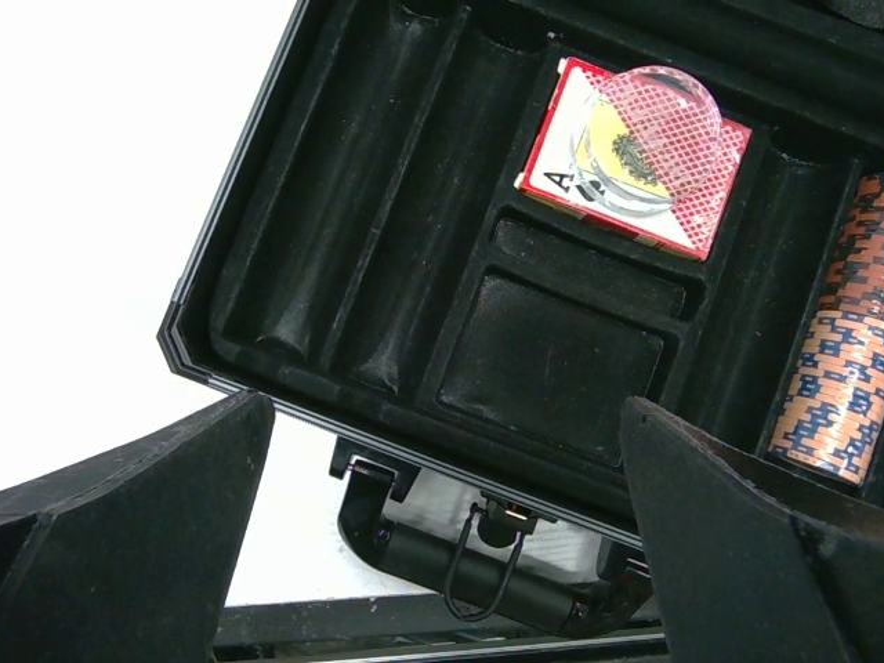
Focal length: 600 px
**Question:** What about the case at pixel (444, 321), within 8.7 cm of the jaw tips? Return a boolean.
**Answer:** False

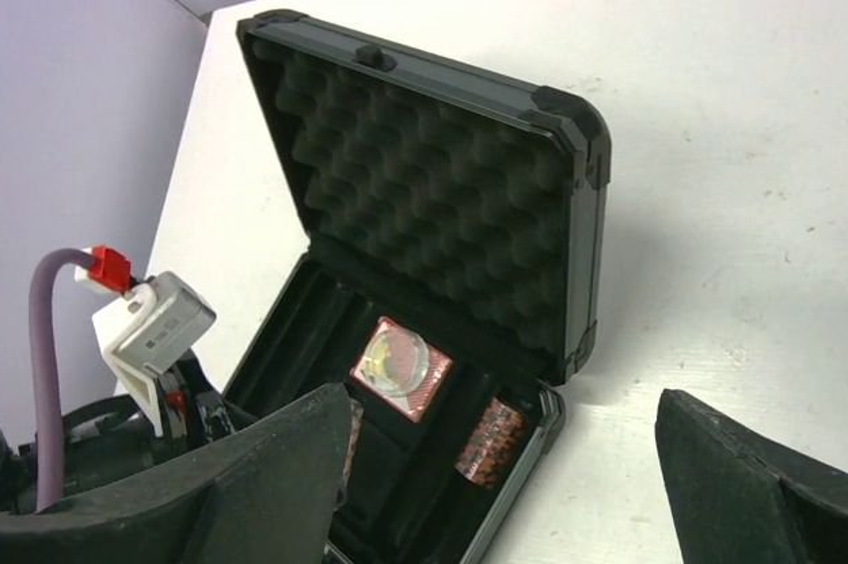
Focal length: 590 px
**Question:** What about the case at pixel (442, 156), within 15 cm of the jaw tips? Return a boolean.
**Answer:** False

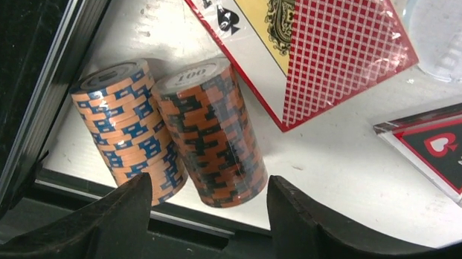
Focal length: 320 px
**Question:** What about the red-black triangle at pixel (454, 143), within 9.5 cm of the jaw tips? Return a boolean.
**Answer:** False

